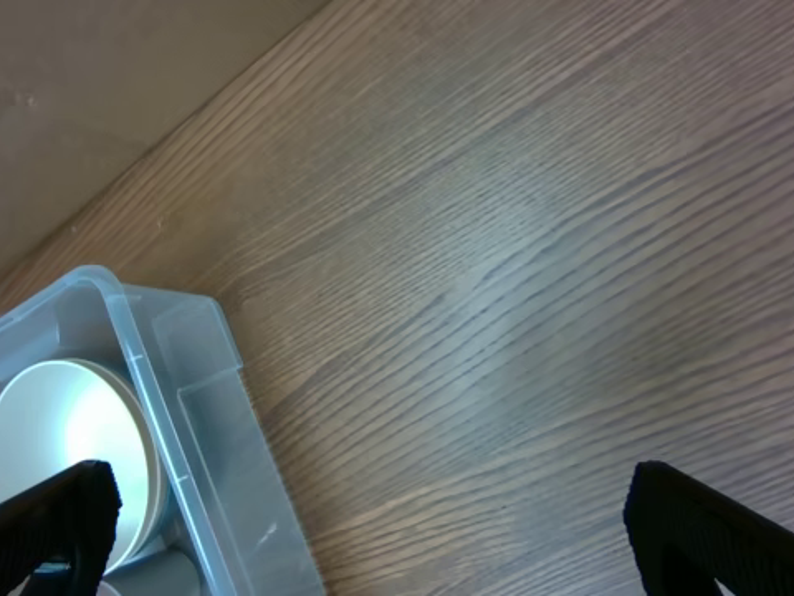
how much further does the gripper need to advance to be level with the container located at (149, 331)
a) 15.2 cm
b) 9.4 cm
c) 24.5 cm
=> c
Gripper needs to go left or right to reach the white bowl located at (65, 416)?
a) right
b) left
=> b
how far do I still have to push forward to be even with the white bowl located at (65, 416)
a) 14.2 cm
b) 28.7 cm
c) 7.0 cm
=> b
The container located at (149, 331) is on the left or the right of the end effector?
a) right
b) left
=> b
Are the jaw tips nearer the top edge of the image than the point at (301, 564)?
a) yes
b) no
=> a
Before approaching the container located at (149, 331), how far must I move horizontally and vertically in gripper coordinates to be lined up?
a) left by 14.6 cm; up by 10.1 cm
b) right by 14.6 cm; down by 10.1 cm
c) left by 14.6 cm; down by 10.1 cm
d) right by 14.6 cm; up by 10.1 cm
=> c
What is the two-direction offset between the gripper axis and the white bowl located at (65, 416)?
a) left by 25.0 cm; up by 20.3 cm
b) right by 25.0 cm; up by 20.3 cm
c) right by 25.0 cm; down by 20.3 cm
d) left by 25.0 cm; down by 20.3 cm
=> d
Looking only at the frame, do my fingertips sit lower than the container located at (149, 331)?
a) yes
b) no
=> a
